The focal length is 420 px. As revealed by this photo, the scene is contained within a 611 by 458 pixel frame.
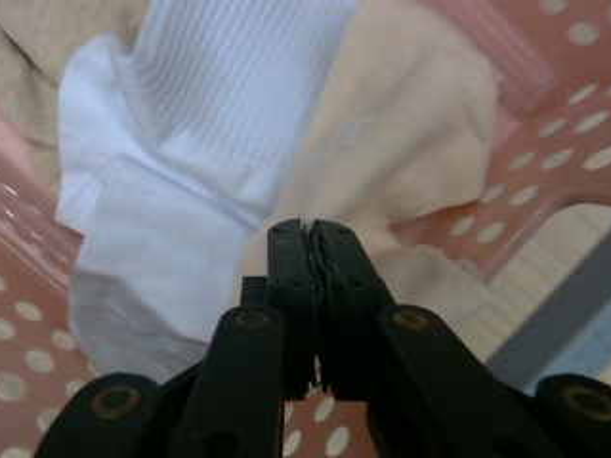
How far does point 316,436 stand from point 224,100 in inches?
4.27

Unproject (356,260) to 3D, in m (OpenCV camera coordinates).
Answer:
(0.010, 0.006, 0.087)

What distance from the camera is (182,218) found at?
139mm

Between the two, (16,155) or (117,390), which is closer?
(117,390)

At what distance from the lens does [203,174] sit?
134mm

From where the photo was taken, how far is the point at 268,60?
0.139 meters

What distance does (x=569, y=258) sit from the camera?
7.04 inches

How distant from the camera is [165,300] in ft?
0.480

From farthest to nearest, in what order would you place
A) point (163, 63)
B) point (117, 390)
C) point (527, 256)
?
point (527, 256) > point (163, 63) > point (117, 390)

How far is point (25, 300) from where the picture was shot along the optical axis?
0.133 metres

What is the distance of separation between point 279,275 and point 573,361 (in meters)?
0.063

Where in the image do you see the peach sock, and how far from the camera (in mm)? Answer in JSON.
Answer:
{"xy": [400, 123], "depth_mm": 129}

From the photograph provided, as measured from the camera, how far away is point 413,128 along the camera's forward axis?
0.130 m

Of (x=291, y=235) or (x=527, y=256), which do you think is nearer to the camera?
(x=291, y=235)

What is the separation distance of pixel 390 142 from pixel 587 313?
0.066 meters

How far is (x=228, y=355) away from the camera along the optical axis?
6.2cm

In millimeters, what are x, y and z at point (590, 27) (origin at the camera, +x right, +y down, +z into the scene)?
(92, -65, 142)

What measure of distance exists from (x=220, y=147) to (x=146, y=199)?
0.098 feet
